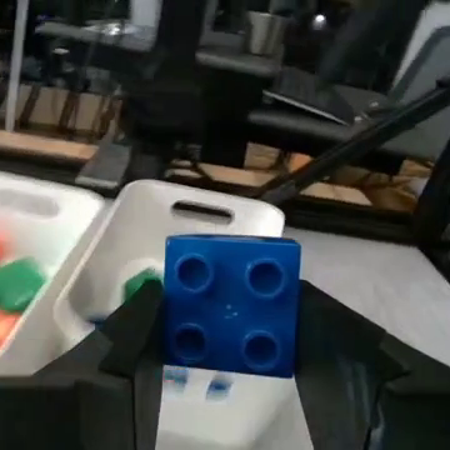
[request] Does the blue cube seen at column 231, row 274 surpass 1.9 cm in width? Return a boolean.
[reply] True
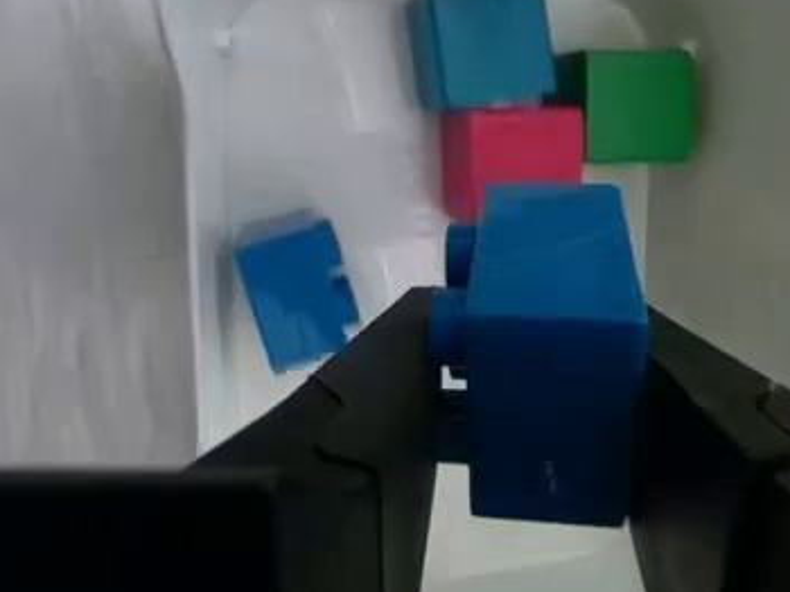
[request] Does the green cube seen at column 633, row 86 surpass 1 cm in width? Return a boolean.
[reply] True
